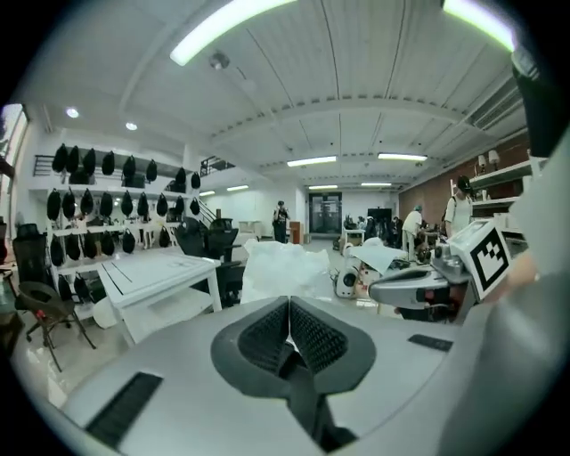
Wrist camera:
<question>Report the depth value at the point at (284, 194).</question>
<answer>Maybe 16.0 ft.</answer>
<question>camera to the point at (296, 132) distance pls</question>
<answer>The depth is 8.2 ft.</answer>
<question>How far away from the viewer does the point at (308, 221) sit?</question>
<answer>Depth: 18.7 ft.</answer>
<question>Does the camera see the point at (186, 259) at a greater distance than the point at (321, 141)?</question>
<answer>no</answer>
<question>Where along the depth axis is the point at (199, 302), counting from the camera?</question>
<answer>About 2.2 ft.</answer>
